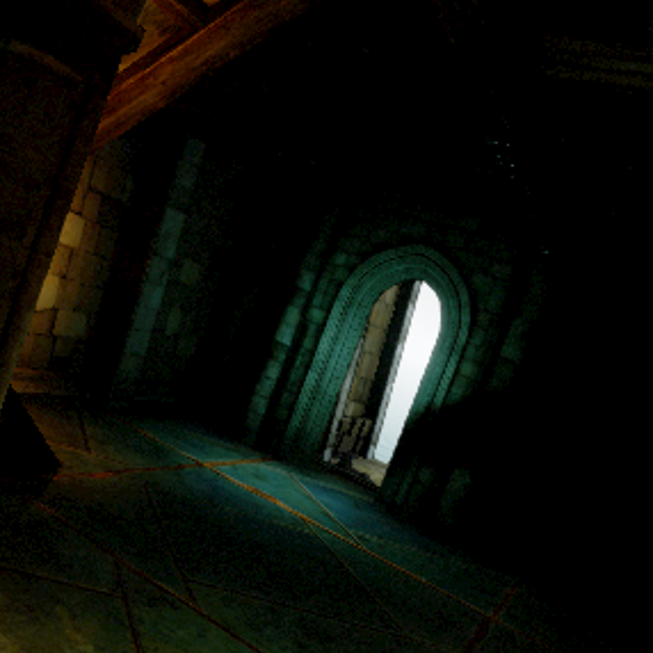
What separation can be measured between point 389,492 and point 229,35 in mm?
9747

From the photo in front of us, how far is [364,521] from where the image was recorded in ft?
36.7

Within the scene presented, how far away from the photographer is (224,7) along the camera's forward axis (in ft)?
13.1

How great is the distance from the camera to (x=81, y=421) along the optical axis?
1027 cm

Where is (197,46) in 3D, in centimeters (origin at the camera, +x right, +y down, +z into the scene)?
(-76, -161, 414)

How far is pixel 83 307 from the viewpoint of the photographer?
1108 cm

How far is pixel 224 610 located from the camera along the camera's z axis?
6190 mm

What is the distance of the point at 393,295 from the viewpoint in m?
22.1

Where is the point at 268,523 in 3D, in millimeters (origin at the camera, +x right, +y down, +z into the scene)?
(-784, 2460, 9120)

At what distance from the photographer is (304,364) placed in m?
13.3

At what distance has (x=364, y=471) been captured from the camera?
20483 millimetres

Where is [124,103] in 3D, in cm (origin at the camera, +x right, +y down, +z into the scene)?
(-126, -137, 434)

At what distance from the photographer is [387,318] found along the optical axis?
2209cm

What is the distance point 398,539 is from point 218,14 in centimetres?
859
